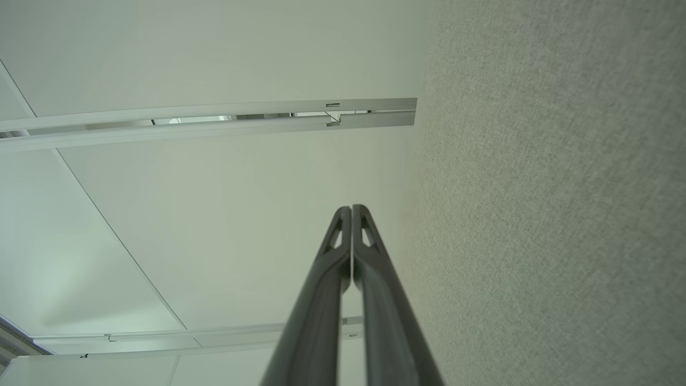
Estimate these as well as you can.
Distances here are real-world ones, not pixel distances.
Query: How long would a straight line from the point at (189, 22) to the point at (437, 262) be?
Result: Close to 0.692 meters.
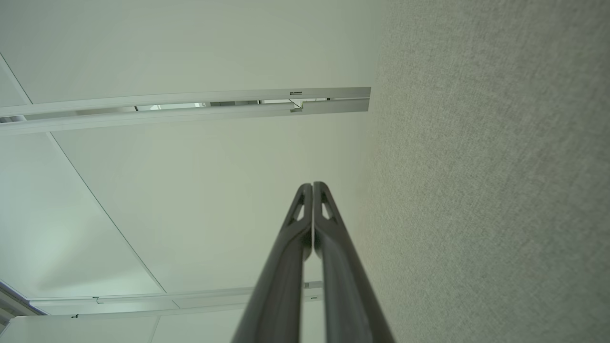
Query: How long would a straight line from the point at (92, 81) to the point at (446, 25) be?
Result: Close to 0.867 meters.
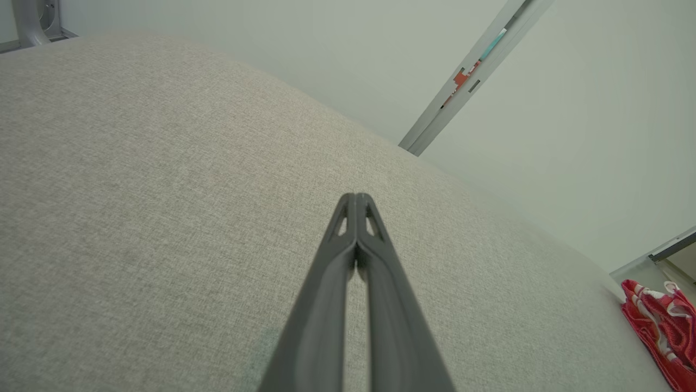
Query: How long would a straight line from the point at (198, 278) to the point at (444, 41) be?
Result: Close to 0.678 meters.
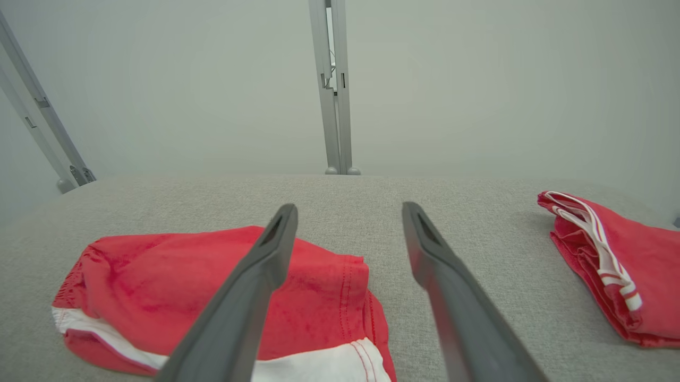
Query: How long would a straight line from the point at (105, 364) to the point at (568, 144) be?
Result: Close to 0.908 meters.
